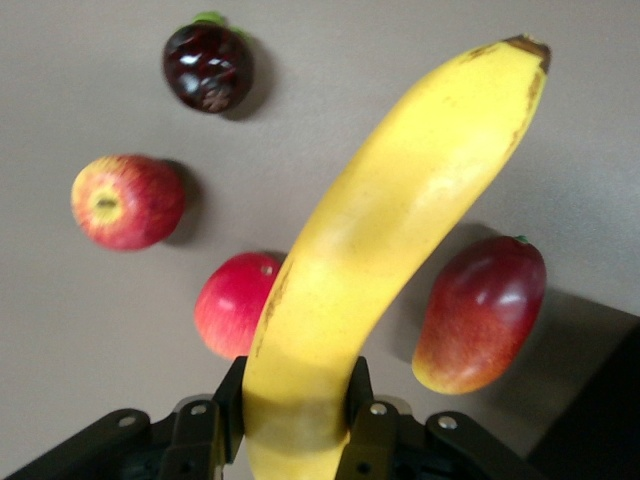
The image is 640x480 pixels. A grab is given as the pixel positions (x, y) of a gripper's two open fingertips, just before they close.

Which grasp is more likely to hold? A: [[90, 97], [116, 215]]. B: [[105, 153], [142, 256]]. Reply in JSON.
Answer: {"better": "B", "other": "finger_hits_object"}

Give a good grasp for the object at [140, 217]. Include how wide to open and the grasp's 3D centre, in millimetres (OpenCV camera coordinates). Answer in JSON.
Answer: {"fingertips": [[121, 143], [150, 258]], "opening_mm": 90, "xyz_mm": [-145, -33, 299]}

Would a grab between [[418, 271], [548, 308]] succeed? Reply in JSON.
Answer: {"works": true}

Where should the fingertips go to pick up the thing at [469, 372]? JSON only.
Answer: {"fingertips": [[412, 298], [538, 328]]}

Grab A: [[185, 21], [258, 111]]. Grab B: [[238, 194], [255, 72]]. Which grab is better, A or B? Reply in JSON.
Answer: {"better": "A", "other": "finger_hits_object"}

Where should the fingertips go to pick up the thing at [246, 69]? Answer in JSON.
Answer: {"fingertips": [[201, 127], [234, 15]]}

